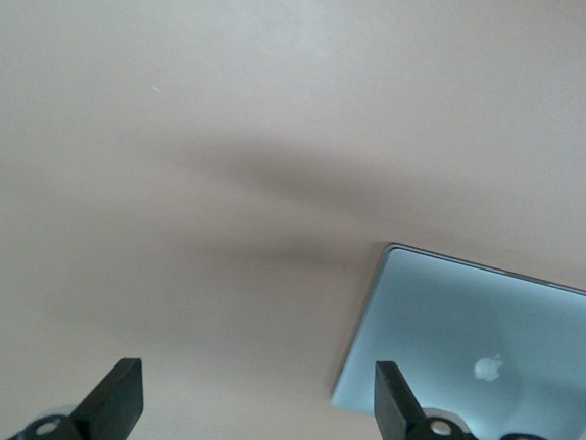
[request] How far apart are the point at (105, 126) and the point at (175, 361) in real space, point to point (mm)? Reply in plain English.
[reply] The point at (105, 126) and the point at (175, 361) sit about 265 millimetres from each other.
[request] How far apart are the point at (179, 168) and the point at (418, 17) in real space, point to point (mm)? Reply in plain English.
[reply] The point at (179, 168) and the point at (418, 17) sit about 252 millimetres from each other.
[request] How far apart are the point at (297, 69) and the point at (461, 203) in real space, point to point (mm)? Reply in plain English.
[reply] The point at (297, 69) and the point at (461, 203) sit about 204 millimetres from each other.
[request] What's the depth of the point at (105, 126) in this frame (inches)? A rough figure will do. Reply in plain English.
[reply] The point at (105, 126) sits 14 inches from the camera.
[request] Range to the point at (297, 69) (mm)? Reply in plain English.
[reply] Looking through the camera, the point at (297, 69) is about 350 millimetres away.
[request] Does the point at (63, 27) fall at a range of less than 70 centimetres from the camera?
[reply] yes
